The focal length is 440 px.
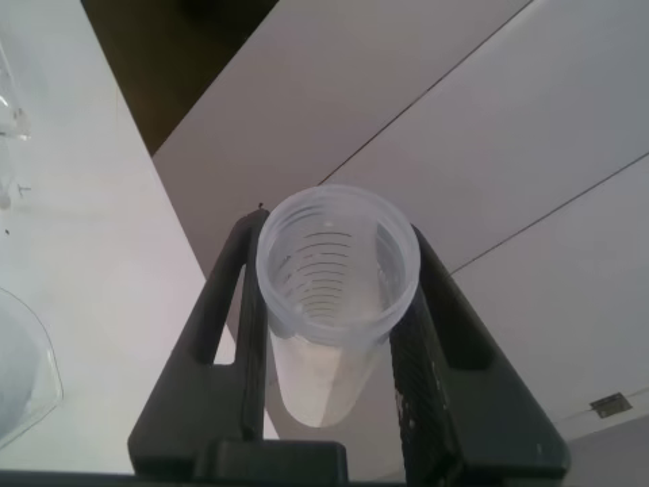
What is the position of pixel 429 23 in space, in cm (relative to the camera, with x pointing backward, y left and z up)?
(-99.8, -23.1, 48.8)

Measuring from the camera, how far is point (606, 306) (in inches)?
28.75

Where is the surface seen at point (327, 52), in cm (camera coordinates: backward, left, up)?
(-106.3, -0.6, 46.0)

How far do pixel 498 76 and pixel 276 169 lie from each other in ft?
1.911

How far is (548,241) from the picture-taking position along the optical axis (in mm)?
889

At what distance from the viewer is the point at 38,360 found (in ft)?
0.584

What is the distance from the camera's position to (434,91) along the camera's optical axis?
105.0 centimetres

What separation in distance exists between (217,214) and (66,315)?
1037 mm

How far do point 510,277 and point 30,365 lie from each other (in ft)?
2.881

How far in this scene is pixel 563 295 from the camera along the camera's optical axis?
0.795 m

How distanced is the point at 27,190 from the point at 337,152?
2.944 feet

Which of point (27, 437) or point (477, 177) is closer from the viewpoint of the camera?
point (27, 437)

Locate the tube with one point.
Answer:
(331, 305)

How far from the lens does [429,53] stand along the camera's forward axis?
1.025m

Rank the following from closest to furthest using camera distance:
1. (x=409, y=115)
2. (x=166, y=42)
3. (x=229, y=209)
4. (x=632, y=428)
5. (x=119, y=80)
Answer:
(x=632, y=428), (x=409, y=115), (x=229, y=209), (x=119, y=80), (x=166, y=42)

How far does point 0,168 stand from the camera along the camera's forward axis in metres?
0.293

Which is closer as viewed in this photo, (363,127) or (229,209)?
(363,127)

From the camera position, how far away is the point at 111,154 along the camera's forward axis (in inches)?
16.88
